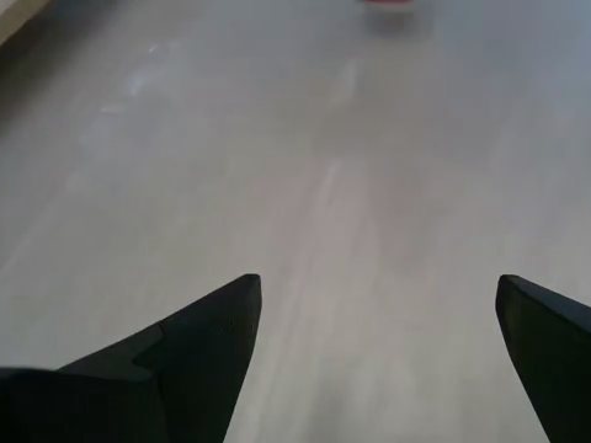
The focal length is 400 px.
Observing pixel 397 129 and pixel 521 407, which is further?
pixel 397 129

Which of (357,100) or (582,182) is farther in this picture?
(357,100)

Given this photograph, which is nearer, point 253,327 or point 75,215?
point 253,327

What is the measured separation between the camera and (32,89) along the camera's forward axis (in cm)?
30.4

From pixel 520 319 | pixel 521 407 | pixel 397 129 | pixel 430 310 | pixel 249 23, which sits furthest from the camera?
pixel 249 23

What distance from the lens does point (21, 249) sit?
0.728 feet

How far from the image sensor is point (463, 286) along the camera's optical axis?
0.527ft

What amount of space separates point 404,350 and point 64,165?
22.3 centimetres

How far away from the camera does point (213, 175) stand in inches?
8.75

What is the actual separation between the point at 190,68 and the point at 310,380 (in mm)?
224

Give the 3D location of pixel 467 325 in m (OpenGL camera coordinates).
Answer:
(0.068, -0.041, -0.152)

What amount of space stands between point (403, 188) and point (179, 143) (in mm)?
134

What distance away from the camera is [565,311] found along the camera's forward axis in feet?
0.240

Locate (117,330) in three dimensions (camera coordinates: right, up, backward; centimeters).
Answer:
(-7.9, -4.9, -18.4)

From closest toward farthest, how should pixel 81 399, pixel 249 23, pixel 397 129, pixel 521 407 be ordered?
pixel 81 399
pixel 521 407
pixel 397 129
pixel 249 23

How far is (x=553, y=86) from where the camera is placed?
8.15 inches

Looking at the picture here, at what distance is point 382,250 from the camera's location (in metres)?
0.177

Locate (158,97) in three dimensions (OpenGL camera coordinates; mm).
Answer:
(-89, 81, -269)

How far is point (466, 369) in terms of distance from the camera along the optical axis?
5.66 inches

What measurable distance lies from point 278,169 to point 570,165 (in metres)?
0.145

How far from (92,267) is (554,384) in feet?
0.659

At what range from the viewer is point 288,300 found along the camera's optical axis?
17.4 centimetres

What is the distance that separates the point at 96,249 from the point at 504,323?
193 mm
